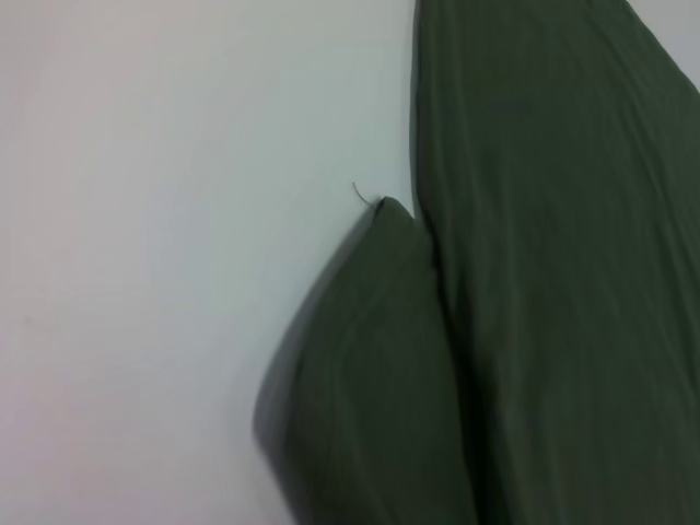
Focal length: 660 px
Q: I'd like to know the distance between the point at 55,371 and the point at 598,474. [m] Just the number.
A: 0.237
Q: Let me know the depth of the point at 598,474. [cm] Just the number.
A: 29.5
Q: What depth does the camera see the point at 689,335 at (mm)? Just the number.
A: 436
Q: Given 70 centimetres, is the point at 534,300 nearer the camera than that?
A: yes
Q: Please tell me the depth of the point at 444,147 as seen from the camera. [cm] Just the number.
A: 30.1
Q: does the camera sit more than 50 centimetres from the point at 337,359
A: no
